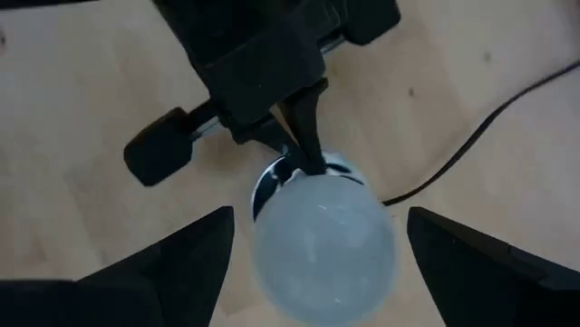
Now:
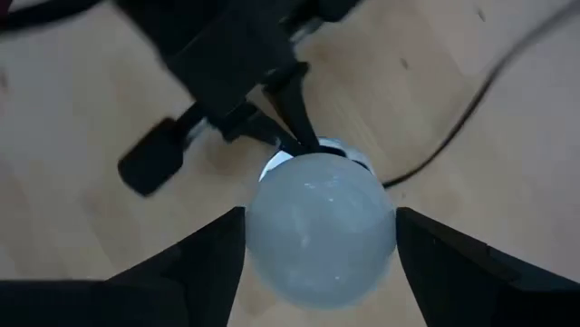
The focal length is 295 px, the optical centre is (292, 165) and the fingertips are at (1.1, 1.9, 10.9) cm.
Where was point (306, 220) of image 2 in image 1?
[316, 237]
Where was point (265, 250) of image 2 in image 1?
[268, 262]
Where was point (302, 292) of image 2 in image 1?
[302, 303]
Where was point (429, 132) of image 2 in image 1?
[424, 159]
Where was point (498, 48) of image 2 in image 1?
[502, 89]
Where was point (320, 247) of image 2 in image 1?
[326, 263]
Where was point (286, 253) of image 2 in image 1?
[290, 267]
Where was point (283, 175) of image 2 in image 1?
[295, 195]
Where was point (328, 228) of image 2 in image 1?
[336, 247]
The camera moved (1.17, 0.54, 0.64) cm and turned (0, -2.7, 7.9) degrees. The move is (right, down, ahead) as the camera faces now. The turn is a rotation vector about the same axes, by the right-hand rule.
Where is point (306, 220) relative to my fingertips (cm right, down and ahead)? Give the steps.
Same point in image 1: (316, 237)
Lens distortion: small
With the camera's turn undone = (316, 237) rotated by (0, 2.7, -7.9) degrees = (340, 232)
Shift in x = 340 - 306 = 34 px
Pixels from centre = 340 - 292 = 48 px
Depth = (focal length · move right - pixels from centre · move ahead) / shift = (295 · 1.17 - 48 · 0.64) / 34 = (345.15 - 30.72) / 34 = 314.43 / 34 = 9.2 cm
Right of the camera = (x - centre x) · depth / focal length = (306 - 292) · 9.2 / 295 = 0.4 cm
Down from the camera = (y - centre y) · depth / focal length = (220 - 165) · 9.2 / 295 = 1.7 cm
Offset = (right, down, depth) - fingertips = (0.4, 1.7, 9.2) - (1.1, 1.9, 10.9) = (-0.7, -0.2, -1.7) cm
Would the fingertips close on that exact spot? yes
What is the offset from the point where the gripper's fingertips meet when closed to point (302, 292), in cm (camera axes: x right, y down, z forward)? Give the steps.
Same point in image 1: (302, 303)
Lens distortion: small
With the camera's turn undone = (302, 303) rotated by (0, 2.7, -7.9) degrees = (335, 300)
Shift in x = 335 - 302 = 33 px
Pixels from centre = 335 - 292 = 43 px
Depth = (focal length · move right - pixels from centre · move ahead) / shift = (295 · 1.17 - 43 · 0.64) / 33 = (345.15 - 27.52) / 33 = 317.63 / 33 = 9.6 cm
Right of the camera = (x - centre x) · depth / focal length = (302 - 292) · 9.6 / 295 = 0.3 cm
Down from the camera = (y - centre y) · depth / focal length = (292 - 165) · 9.6 / 295 = 4.1 cm
Offset = (right, down, depth) - fingertips = (0.3, 4.1, 9.6) - (1.1, 1.9, 10.9) = (-0.8, 2.2, -1.3) cm
Would the fingertips close on that exact spot? maybe
